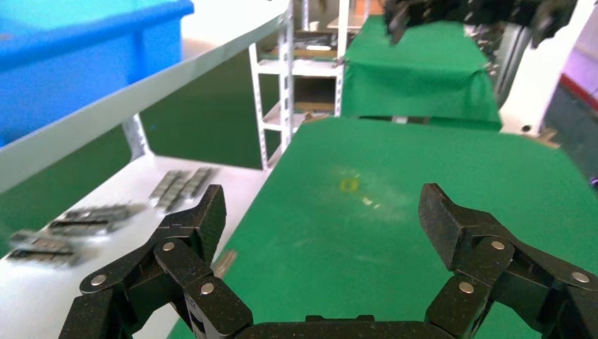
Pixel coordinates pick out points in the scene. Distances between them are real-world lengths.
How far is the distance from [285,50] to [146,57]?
397 millimetres

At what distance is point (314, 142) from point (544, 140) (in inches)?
20.20

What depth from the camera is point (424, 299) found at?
1.276 feet

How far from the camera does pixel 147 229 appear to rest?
646mm

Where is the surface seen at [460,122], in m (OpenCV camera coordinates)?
(0.657, -0.207, 1.246)

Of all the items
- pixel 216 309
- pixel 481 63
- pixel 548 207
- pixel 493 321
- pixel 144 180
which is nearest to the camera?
pixel 216 309

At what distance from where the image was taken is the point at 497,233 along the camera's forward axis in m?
0.113

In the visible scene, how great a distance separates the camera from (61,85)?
0.202 meters

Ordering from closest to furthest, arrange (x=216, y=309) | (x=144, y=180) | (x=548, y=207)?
(x=216, y=309), (x=548, y=207), (x=144, y=180)

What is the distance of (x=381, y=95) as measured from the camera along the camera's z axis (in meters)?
1.310

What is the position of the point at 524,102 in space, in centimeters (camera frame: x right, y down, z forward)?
(125.7, -39.9, 170.2)

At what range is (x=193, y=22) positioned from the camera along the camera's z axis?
0.480 m

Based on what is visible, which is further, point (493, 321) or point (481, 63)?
point (481, 63)

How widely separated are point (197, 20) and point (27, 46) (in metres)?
0.357

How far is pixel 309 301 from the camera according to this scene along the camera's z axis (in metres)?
0.390

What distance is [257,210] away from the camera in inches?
20.59

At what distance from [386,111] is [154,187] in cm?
99.2

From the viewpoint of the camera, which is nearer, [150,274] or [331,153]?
[150,274]

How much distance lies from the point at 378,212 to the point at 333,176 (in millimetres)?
119

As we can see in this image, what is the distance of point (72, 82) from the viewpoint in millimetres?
209

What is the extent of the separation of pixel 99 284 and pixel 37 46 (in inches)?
6.43

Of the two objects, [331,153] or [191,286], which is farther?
[331,153]

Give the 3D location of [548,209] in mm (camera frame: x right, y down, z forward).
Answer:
(420, 61, 514)
